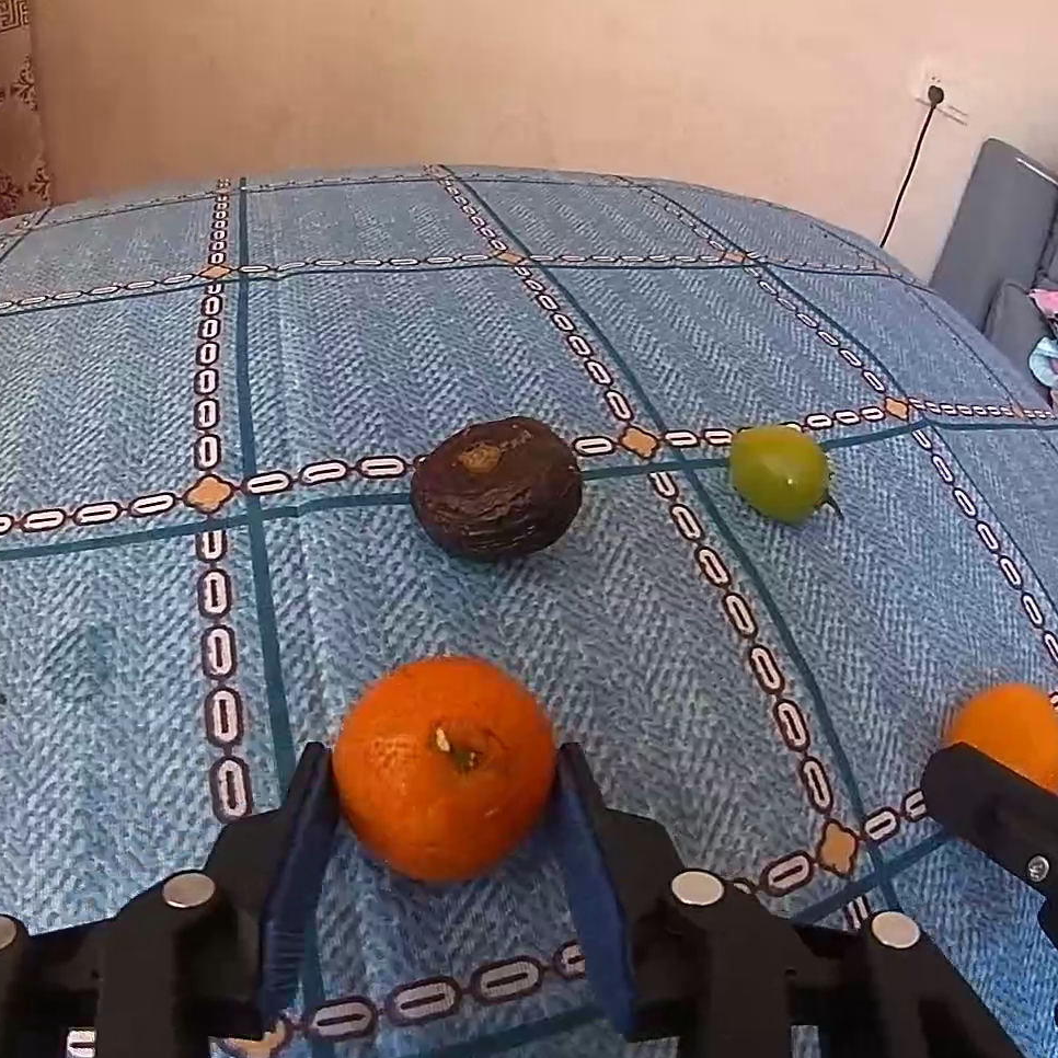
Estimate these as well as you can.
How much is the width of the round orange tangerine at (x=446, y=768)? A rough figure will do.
Probably around 4 centimetres.
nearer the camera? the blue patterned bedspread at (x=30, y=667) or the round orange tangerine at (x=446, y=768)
Going with the round orange tangerine.
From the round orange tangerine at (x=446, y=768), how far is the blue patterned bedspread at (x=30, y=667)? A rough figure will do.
Best guess: 10 centimetres.
